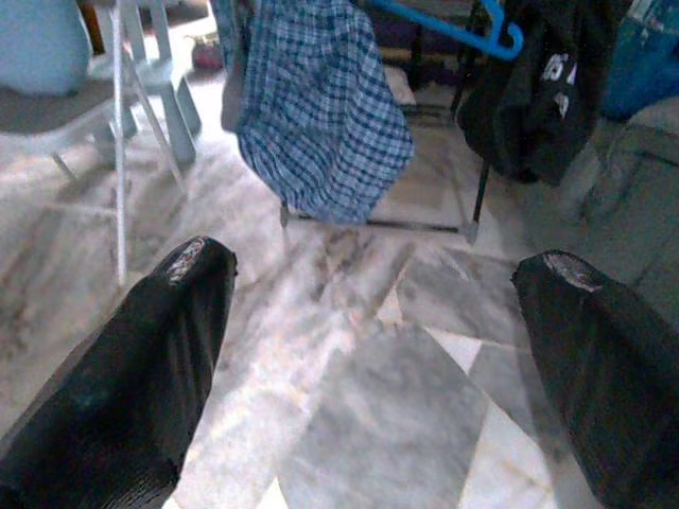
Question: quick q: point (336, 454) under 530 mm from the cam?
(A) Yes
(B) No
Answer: (B) No

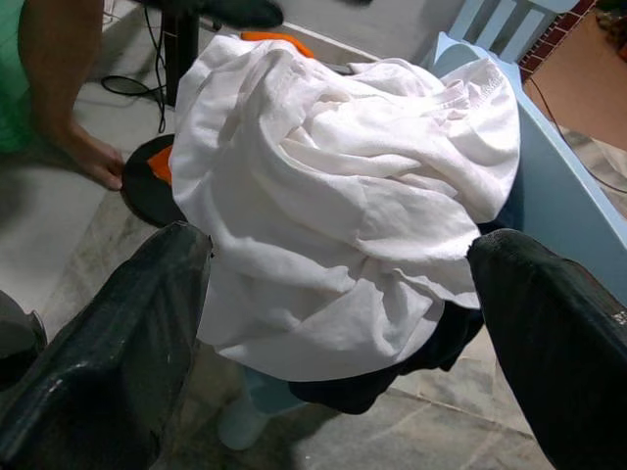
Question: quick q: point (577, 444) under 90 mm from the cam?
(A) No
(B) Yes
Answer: (B) Yes

